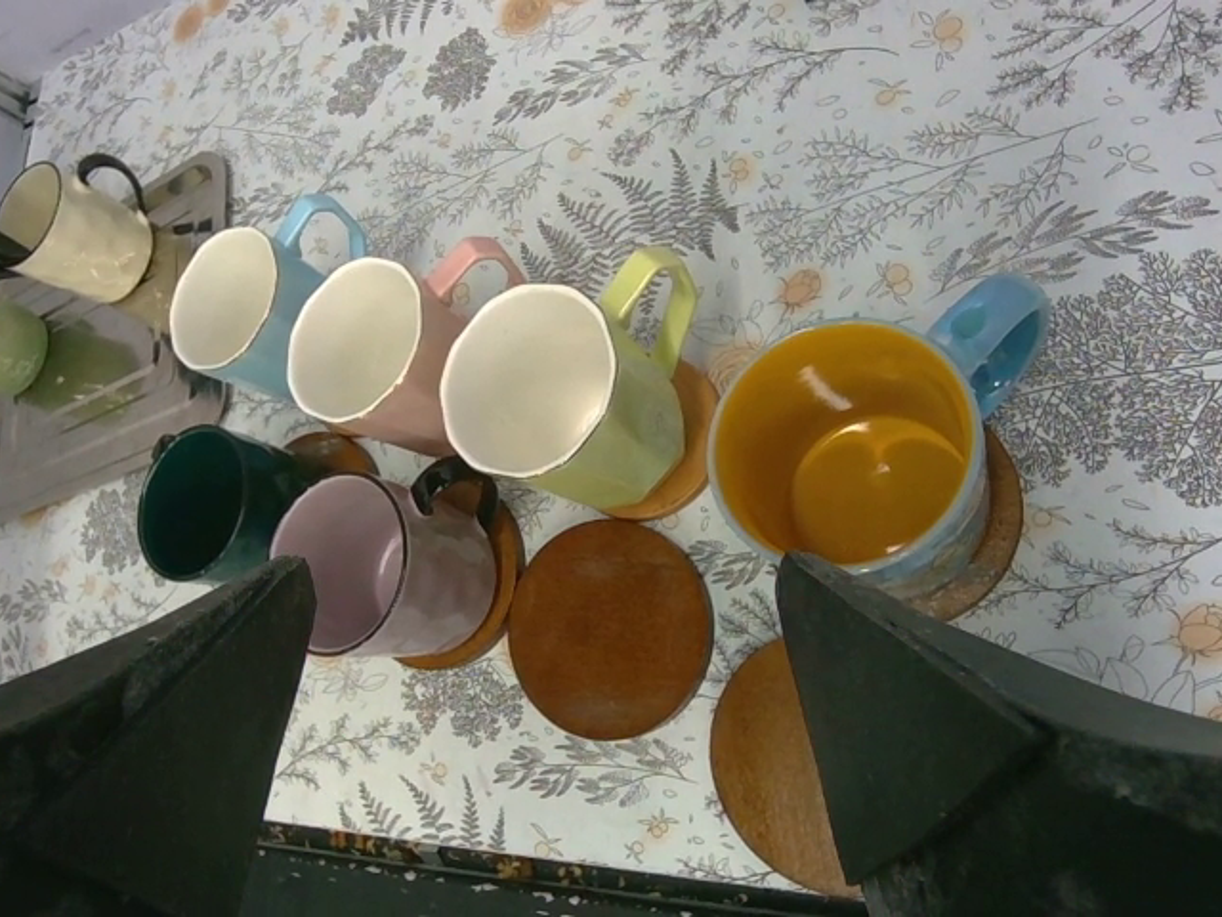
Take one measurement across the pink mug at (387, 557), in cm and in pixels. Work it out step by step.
True size: about 8.8 cm
Opposite edges: (377, 479), (401, 657)
Size in pixels = sqrt((401 - 377)^2 + (657 - 479)^2) = 180 px
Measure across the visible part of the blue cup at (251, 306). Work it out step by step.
True size: about 11.0 cm
Opposite edges: (216, 377), (309, 195)
Size in pixels = sqrt((309 - 216)^2 + (377 - 195)^2) = 204 px
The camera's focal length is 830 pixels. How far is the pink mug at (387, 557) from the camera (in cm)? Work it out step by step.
Depth = focal length * true size / size in pixels = 830 * 8.8 / 180 = 40.6 cm
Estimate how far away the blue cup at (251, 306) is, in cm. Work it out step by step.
Depth = focal length * true size / size in pixels = 830 * 11.0 / 204 = 44.8 cm
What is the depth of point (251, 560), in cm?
44.6
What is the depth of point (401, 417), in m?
0.384
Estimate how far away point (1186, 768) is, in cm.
5.4
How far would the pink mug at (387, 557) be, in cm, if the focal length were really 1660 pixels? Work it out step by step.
Depth = focal length * true size / size in pixels = 1660 * 8.8 / 180 = 81.2 cm
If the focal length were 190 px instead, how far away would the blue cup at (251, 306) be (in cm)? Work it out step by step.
Depth = focal length * true size / size in pixels = 190 * 11.0 / 204 = 10.2 cm
